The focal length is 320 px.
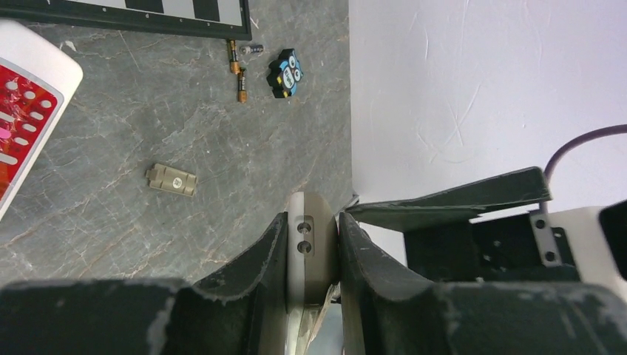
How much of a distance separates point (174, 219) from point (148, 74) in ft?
0.48

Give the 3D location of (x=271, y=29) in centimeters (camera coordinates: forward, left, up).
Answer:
(45.5, 6.7, 21.3)

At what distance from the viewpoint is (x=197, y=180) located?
359 millimetres

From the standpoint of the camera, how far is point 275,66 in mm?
455

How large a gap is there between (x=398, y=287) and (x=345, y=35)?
28.08 inches

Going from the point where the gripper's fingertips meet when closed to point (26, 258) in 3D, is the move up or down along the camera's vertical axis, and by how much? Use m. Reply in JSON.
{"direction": "down", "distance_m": 0.038}

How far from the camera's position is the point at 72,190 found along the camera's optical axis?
0.25 m

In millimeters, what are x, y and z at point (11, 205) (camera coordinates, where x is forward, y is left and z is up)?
(214, 208, -18)

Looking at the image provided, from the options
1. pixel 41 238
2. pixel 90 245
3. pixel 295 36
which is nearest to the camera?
pixel 41 238

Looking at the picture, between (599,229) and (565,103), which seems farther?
(565,103)

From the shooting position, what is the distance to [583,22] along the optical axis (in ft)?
1.88

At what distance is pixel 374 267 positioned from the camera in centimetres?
8.5

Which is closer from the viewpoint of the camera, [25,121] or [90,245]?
[25,121]

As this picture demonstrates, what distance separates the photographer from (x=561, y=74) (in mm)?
605

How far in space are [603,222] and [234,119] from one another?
0.36 metres

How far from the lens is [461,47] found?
2.182ft

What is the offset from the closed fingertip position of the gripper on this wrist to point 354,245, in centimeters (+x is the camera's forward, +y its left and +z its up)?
(-4.8, -1.3, -0.3)

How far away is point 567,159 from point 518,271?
1.934 feet

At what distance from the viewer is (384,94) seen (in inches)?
29.94

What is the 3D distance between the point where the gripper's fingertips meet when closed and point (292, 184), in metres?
0.40

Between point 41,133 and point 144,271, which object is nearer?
point 41,133

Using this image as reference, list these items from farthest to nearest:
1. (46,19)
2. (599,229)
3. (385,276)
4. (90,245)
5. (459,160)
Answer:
1. (459,160)
2. (90,245)
3. (46,19)
4. (599,229)
5. (385,276)

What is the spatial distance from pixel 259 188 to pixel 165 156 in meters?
0.17

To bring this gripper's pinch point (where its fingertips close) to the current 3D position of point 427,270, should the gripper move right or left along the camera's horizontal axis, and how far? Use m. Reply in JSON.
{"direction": "right", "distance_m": 0.079}

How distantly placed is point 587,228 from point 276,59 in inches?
16.02

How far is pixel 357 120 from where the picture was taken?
80.1 centimetres

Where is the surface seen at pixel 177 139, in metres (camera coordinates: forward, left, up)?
(0.329, 0.146, 0.040)
